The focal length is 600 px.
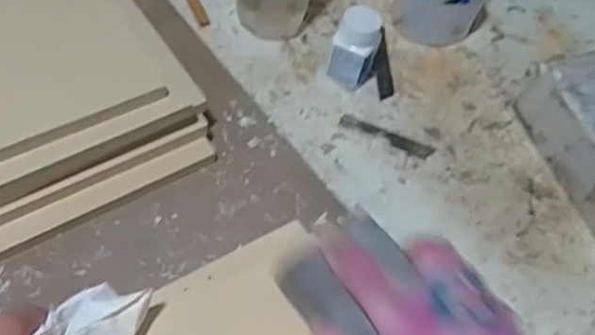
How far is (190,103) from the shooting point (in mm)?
499

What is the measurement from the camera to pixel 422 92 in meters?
0.623

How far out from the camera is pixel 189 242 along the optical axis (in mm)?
483

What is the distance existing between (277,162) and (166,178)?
0.326 ft

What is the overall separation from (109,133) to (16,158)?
0.074m

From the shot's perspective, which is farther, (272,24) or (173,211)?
(272,24)

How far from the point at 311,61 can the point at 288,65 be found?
0.081ft

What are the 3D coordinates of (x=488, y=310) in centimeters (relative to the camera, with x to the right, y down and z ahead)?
(9.8, 7.4, 32.1)

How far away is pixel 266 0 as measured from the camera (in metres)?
0.596

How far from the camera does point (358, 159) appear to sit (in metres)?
0.569

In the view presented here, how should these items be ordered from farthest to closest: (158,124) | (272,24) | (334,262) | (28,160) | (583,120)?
(272,24), (583,120), (158,124), (28,160), (334,262)

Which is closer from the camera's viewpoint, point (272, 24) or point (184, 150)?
point (184, 150)

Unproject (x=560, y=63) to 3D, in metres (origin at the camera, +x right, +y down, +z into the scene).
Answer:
(0.234, -0.092, 0.578)

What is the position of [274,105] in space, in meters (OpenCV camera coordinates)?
(-0.023, -0.060, 0.591)

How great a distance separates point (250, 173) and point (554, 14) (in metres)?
0.412

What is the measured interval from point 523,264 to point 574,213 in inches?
3.09

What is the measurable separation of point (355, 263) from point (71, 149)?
0.835 feet

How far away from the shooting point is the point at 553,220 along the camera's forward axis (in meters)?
0.560

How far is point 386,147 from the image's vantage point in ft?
1.911

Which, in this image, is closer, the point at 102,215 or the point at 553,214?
the point at 102,215

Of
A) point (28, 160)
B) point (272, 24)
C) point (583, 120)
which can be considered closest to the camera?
point (28, 160)

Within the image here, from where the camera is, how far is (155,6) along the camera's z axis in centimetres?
61.1

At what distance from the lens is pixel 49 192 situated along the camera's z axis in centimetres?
45.8
